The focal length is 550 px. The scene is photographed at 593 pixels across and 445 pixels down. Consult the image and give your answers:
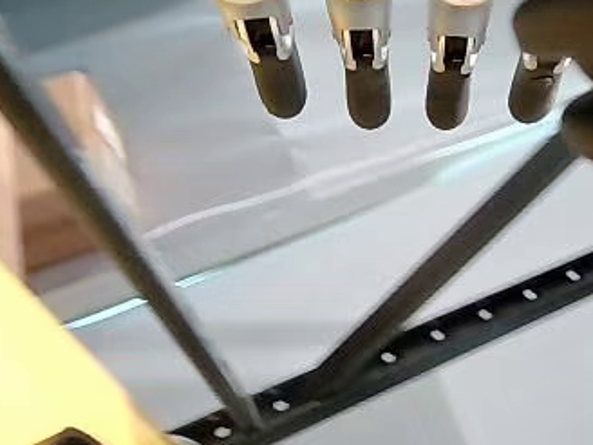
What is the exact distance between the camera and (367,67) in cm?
17.4

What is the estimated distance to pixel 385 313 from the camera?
560mm

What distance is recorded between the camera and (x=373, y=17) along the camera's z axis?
15.0 centimetres

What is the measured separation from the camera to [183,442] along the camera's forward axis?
0.627 metres

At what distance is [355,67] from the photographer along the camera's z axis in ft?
0.574
